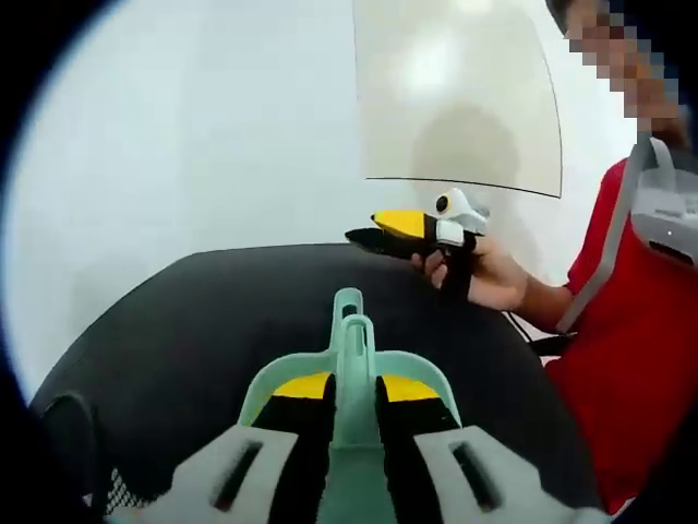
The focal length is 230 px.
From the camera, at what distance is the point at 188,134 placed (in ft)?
1.43

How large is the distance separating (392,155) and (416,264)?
11.83 inches

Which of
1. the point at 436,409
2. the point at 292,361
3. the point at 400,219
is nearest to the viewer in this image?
the point at 436,409

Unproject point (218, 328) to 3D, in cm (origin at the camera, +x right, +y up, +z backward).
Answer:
(-16.7, -7.3, -24.1)

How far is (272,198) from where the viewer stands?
1.688 ft

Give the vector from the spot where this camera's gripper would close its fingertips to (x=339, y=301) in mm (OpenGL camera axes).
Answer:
(-12, 17, -104)

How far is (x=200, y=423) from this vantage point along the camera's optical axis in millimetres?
120

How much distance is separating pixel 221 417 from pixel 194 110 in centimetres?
70.0

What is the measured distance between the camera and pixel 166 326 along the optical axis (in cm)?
23.2

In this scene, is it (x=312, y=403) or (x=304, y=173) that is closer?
(x=312, y=403)

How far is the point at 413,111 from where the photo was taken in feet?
1.36

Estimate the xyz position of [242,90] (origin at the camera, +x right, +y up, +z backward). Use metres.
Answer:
(-0.276, 0.440, -0.391)

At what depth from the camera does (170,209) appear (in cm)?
47.1

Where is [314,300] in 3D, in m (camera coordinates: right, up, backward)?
(-0.053, -0.042, -0.300)

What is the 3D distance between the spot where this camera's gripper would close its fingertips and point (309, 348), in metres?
0.10

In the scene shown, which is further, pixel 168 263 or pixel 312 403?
pixel 168 263

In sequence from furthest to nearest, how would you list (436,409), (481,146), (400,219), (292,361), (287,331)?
(481,146), (287,331), (400,219), (292,361), (436,409)

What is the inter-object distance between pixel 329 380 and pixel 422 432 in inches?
2.15

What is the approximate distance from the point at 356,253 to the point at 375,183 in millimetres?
169

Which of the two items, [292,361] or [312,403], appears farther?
[292,361]

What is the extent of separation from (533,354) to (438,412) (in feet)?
0.62

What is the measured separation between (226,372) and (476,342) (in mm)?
248

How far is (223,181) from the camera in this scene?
0.50 meters

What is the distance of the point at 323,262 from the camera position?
43.0 centimetres

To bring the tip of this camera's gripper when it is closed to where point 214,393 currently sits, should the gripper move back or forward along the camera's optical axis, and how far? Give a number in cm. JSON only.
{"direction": "forward", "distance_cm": 2.7}

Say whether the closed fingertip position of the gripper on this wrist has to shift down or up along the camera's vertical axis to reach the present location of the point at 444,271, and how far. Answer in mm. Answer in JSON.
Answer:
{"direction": "up", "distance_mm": 47}

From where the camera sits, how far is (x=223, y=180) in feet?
1.63
